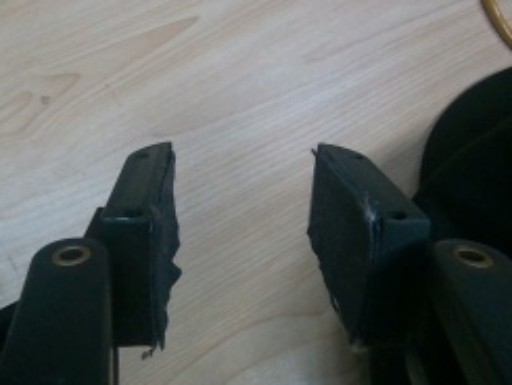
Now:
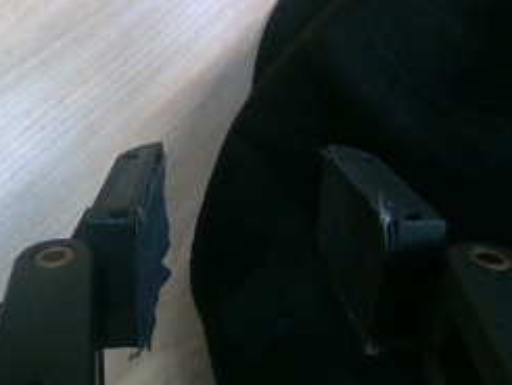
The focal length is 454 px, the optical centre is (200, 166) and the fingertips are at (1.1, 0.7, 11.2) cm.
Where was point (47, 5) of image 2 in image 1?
[258, 75]
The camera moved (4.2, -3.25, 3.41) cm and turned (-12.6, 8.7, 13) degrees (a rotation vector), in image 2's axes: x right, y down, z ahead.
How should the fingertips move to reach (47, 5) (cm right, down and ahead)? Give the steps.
In image 1: (258, 75)
Lens distortion: small
Without the rotation = (258, 75) rotated by (12.6, -8.7, -13) degrees = (155, -38)
Parallax in x = 155 - 47 = 108 px
Pixels from centre = 155 - 200 = -45 px
Depth = (focal length * move right - pixels from centre * move ahead) / parallax = (454 * 4.2 - (-45) * 3.41) / 108 = (1906.8 - (-153.45)) / 108 = 2060.25 / 108 = 19.1 cm
Right of the camera = (x - centre x) * depth / focal length = (47 - 200) * 19.1 / 454 = -6.4 cm
Down from the camera = (y - centre y) * depth / focal length = (5 - 166) * 19.1 / 454 = -6.8 cm
From the fingertips = (right, down, depth) - fingertips = (-6.4, -6.8, 19.1) - (1.1, 0.7, 11.2) = (-7.5, -7.5, 7.9) cm
Would closing now pinch that exact spot? no
